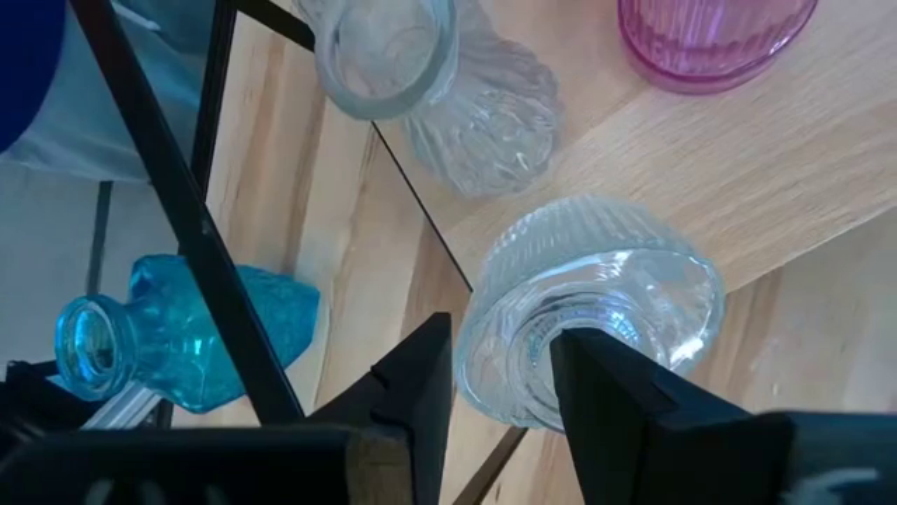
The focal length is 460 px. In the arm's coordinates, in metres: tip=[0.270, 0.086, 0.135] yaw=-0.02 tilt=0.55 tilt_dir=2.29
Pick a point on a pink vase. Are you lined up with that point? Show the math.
Pink vase: pixel (702, 42)
Going straight down, the gripper lands at: (501, 329)
Error right in the picture: about 0.053 m
Error up in the picture: about 0.098 m
Picture right, in the arm's axes = (cos(yaw), sin(yaw)) = (cos(-0.02), sin(-0.02)) = (1.000, -0.020)
Picture up, in the arm's axes = (-sin(yaw), cos(yaw)) = (0.020, 1.000)
Move = error right * picture right + error up * picture up = 0.053 * (1.000, -0.020) + 0.098 * (0.020, 1.000) = (0.055, 0.097) m
New position = tip + move = (0.270, 0.086) + (0.055, 0.097) = (0.325, 0.183) m
Distance to move = sqrt(0.055^2 + 0.097^2) = 0.112 m
Lined up (within 0.02 m)? 0.112 >= 0.02, so no
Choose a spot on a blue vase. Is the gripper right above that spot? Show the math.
Blue vase: pixel (147, 341)
Going straight down, the gripper lands at: (501, 329)
Error right in the picture: about -0.183 m
Error up in the picture: about -0.020 m
Picture right, in the arm's axes = (cos(yaw), sin(yaw)) = (cos(-0.02), sin(-0.02)) = (1.000, -0.020)
Picture up, in the arm's axes = (-sin(yaw), cos(yaw)) = (0.020, 1.000)
Move = error right * picture right + error up * picture up = -0.183 * (1.000, -0.020) + (-0.020) * (0.020, 1.000) = (-0.183, -0.016) m
New position = tip + move = (0.270, 0.086) + (-0.183, -0.016) = (0.087, 0.070) m
Distance to move = sqrt((-0.183)^2 + (-0.016)^2) = 0.184 m
Lined up (within 0.02 m)? 0.184 >= 0.02, so no
